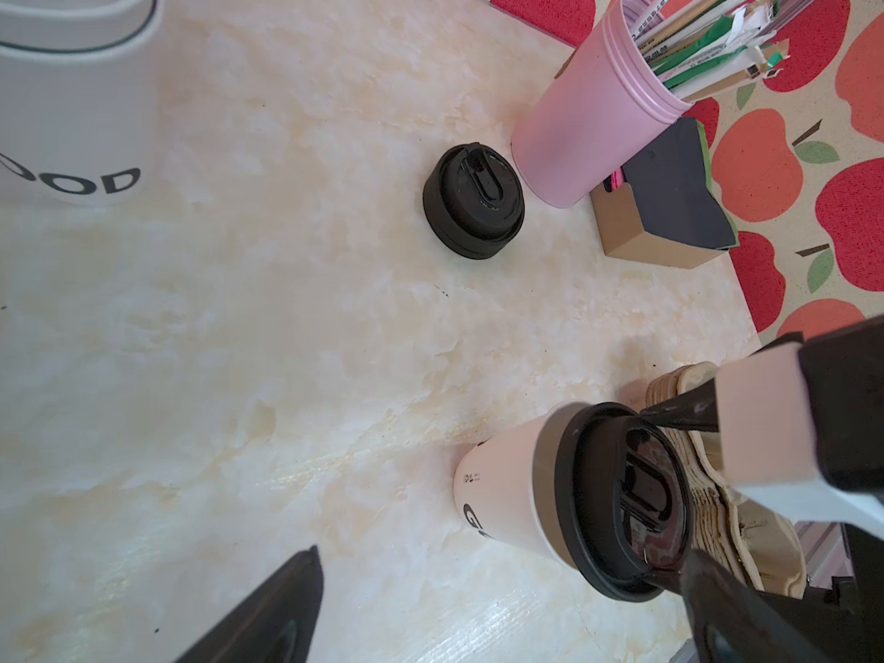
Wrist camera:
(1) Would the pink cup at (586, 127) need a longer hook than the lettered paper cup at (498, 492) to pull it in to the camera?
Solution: yes
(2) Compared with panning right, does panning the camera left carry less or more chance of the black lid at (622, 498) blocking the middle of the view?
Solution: less
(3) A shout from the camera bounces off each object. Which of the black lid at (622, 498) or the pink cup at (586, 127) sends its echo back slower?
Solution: the pink cup
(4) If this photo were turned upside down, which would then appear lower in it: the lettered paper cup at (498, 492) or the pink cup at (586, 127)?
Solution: the pink cup
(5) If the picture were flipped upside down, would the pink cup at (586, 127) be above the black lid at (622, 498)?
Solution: no
